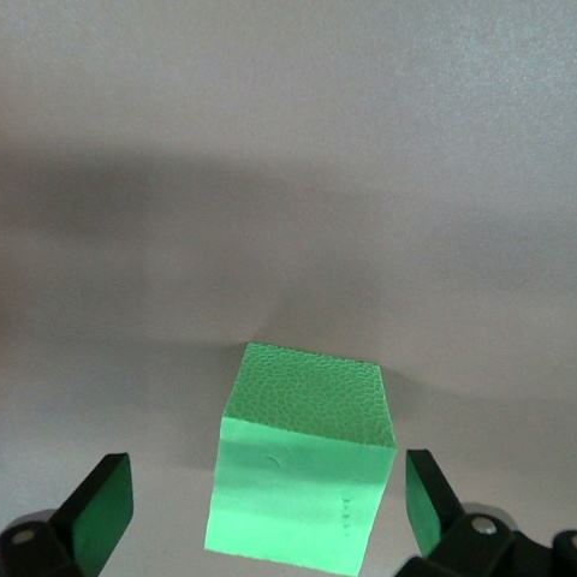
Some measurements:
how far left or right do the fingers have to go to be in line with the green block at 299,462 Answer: Just about 11 millimeters right.
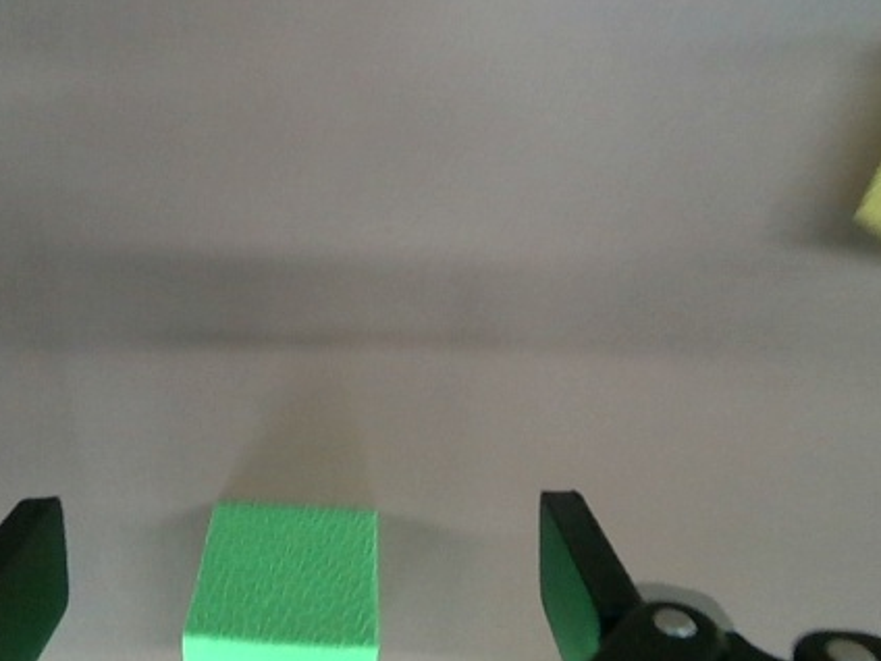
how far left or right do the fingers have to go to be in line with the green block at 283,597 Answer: Just about 12 millimeters left.
